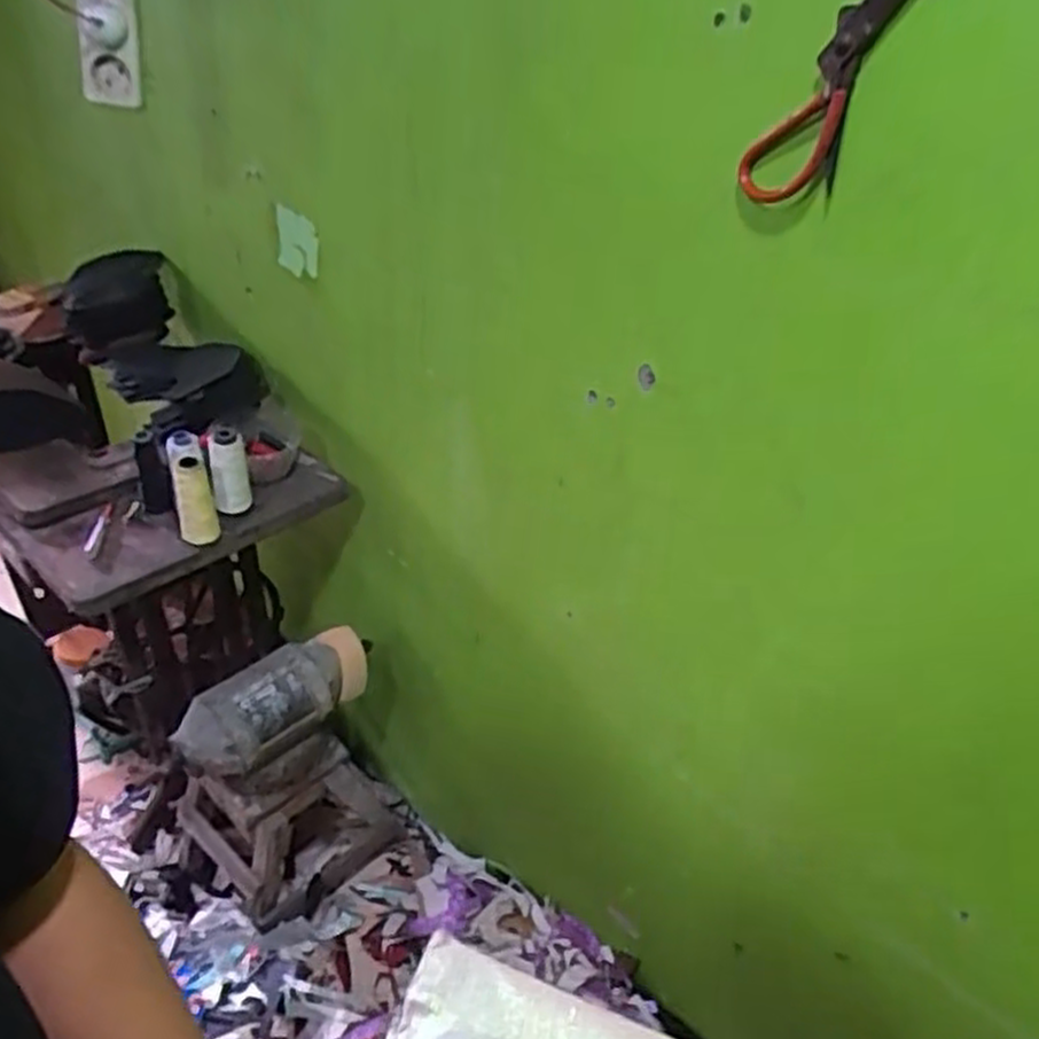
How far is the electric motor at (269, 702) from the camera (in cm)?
128.0
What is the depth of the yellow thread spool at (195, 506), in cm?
112.2
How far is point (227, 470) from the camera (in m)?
1.14
